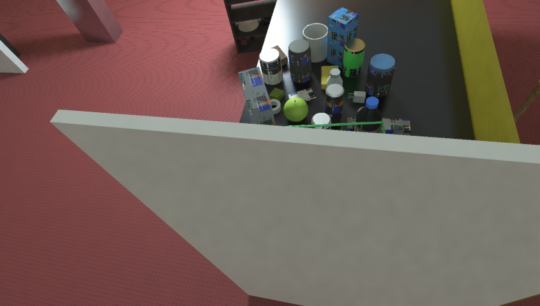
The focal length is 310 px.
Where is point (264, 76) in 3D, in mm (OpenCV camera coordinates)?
(-19, -273, 1117)

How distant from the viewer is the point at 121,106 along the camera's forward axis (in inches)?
89.48

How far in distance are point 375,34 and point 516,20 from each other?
1723 mm

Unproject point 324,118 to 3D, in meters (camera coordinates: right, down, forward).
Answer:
(0.149, -0.093, 0.861)

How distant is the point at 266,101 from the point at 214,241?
1.198 ft

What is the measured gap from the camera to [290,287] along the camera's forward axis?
3.531 feet

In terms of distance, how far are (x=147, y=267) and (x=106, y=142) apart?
139.7 cm

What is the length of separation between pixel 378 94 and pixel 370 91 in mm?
28

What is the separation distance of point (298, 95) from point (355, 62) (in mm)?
216

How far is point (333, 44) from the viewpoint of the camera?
1.083 meters

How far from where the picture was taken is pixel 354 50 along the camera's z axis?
101.0 cm

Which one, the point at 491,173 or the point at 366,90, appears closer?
the point at 491,173

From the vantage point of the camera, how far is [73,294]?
5.171 ft

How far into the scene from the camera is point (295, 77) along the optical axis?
1.107 m

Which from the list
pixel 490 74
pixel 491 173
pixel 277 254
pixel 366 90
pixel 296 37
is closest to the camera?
pixel 491 173

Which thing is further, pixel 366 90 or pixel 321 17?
pixel 321 17

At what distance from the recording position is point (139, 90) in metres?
2.341

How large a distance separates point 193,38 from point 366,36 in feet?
5.828

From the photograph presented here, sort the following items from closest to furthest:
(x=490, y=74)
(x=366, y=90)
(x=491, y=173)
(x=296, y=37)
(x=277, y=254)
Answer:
(x=491, y=173) < (x=277, y=254) < (x=490, y=74) < (x=366, y=90) < (x=296, y=37)

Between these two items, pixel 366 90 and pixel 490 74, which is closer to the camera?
pixel 490 74

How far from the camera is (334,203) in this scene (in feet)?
1.403

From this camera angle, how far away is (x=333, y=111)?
3.141 feet

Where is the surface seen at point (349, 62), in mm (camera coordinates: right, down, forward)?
(267, -304, 1051)
